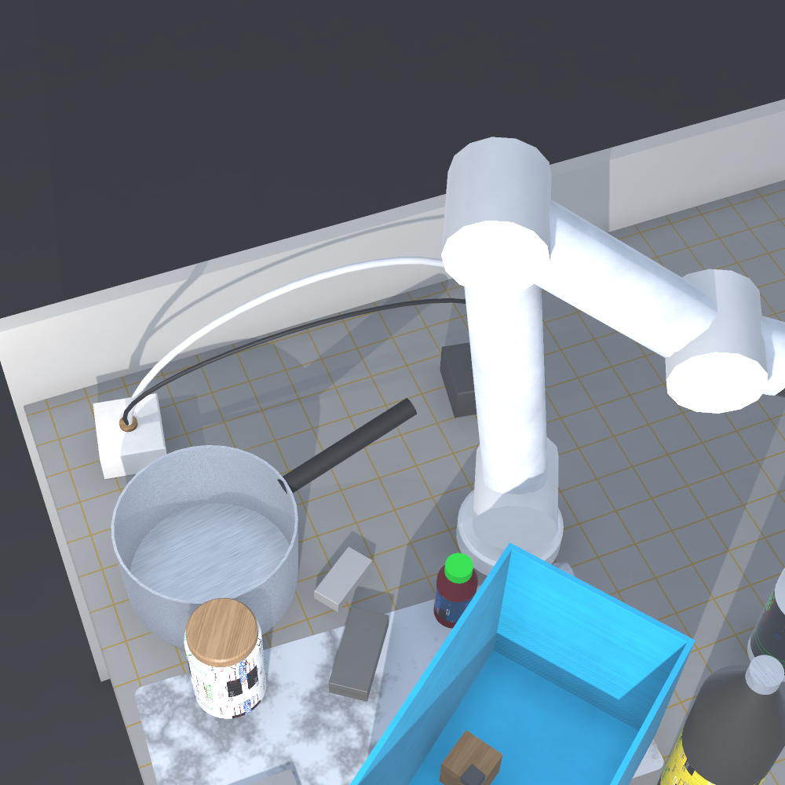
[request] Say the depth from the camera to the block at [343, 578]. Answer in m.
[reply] The camera's distance to the block at [343, 578] comes out to 1.60 m.
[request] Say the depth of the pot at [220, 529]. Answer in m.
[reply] The camera's distance to the pot at [220, 529] comes out to 1.66 m.
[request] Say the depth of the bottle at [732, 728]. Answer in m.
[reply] The camera's distance to the bottle at [732, 728] comes out to 1.26 m.
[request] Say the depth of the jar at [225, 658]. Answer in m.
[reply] The camera's distance to the jar at [225, 658] comes out to 1.41 m.
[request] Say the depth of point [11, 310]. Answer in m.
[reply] The camera's distance to point [11, 310] comes out to 2.85 m.
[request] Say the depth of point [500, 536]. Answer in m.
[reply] The camera's distance to point [500, 536] comes out to 1.57 m.
